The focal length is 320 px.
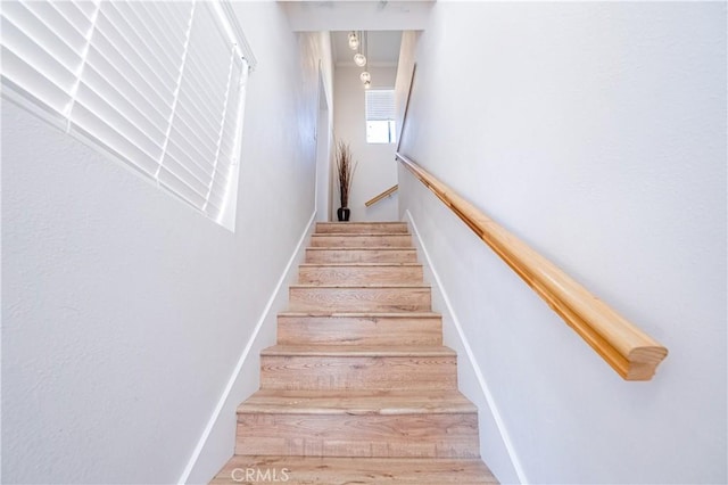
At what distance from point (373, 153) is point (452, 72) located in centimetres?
379

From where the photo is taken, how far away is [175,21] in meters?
0.91

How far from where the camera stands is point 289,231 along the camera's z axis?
220 centimetres

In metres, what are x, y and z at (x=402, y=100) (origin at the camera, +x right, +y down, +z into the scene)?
(0.43, -1.59, 3.62)

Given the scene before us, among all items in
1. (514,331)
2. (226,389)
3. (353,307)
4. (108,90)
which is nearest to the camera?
(108,90)

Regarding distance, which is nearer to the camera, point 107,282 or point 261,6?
point 107,282

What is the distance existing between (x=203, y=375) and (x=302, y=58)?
8.58 feet

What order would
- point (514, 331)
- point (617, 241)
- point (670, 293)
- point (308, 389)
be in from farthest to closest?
point (308, 389)
point (514, 331)
point (617, 241)
point (670, 293)

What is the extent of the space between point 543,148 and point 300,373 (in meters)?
1.27

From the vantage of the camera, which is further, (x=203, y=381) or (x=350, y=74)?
(x=350, y=74)

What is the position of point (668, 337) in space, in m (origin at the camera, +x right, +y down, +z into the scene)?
(0.45, 0.14, 0.48)

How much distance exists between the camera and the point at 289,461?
44.2 inches

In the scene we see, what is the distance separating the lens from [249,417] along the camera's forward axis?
1.20 m

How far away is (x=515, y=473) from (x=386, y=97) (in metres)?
5.56

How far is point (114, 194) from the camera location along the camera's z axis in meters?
0.66

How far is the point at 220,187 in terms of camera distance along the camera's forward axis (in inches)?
48.1

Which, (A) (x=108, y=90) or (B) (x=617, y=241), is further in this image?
(A) (x=108, y=90)

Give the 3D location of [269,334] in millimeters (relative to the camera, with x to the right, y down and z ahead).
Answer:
(-467, 450, 1588)

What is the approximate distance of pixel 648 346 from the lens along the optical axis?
1.50 ft

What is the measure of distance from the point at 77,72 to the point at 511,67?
1.07 metres

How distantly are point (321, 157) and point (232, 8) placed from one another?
9.78 feet

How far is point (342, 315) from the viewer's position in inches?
65.7

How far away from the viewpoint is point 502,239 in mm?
855
